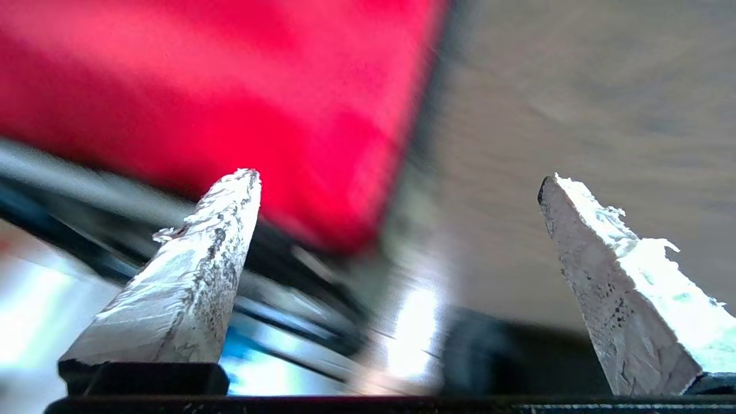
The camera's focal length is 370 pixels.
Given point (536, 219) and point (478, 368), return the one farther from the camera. point (478, 368)
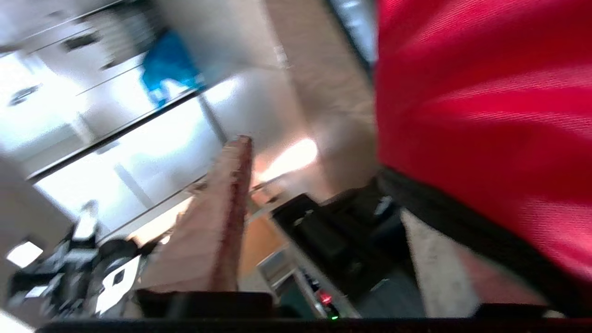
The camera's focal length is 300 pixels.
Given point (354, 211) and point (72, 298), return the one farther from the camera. point (72, 298)
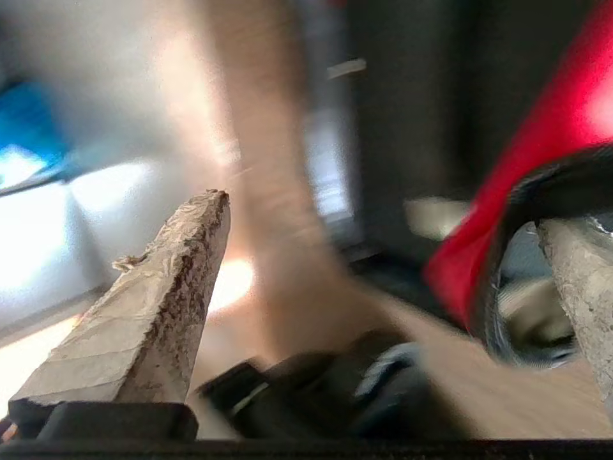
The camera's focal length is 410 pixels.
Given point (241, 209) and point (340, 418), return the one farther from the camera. point (241, 209)
